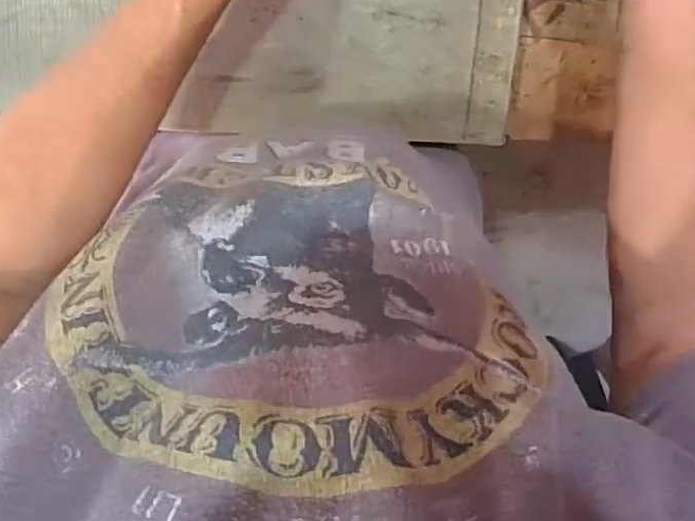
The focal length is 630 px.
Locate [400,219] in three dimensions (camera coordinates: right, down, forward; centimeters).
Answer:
(2.6, -2.0, 31.4)

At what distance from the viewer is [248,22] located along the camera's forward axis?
430 millimetres

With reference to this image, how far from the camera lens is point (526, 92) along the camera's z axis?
505mm

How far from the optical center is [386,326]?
24.1 cm

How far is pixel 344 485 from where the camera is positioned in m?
0.187

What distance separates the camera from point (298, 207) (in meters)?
0.314

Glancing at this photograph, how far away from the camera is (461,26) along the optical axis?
1.475 feet

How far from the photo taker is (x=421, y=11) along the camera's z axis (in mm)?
441

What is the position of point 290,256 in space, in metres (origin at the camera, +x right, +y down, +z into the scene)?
(-0.026, -0.002, 0.290)

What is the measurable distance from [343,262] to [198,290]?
0.064 metres

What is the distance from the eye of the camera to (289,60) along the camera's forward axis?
448 millimetres

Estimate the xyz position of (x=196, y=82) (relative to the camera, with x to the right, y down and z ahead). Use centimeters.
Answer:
(-11.3, -13.3, 44.7)

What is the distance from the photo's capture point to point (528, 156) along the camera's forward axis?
1533mm
